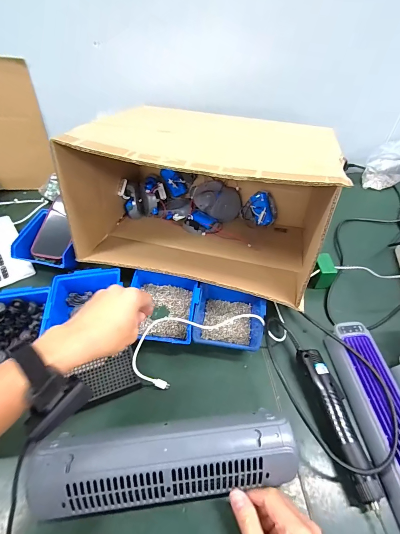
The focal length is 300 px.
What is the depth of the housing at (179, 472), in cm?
36.3
